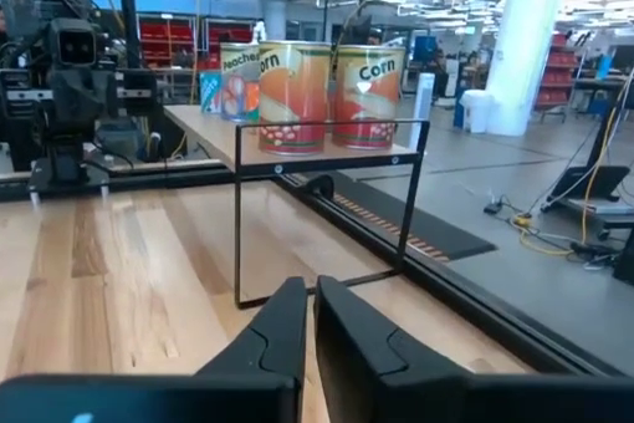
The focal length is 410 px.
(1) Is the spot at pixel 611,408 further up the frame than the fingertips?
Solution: No
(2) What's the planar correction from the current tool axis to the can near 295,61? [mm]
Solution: Right 12mm, then up 68mm
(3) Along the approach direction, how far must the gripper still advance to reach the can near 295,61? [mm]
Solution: Around 287mm
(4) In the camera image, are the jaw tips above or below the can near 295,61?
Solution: Below
